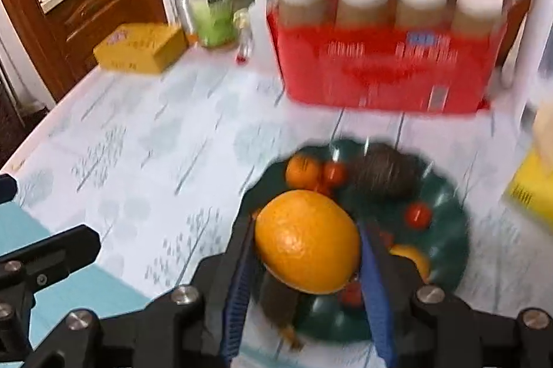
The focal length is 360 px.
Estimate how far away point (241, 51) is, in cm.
61.5
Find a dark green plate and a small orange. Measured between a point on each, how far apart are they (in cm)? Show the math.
Dark green plate: at (322, 318), depth ≈ 29.5 cm
Small orange: at (302, 172), depth ≈ 38.7 cm
Difference across the image ≈ 12.6 cm
Depth difference = 38.7 − 29.5 = 9.2 cm
Straight-line distance = √(difference across the image² + depth difference²) = √(12.6² + 9.2²) = 15.6 cm
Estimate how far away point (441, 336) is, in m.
0.064
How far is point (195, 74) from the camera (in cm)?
59.9
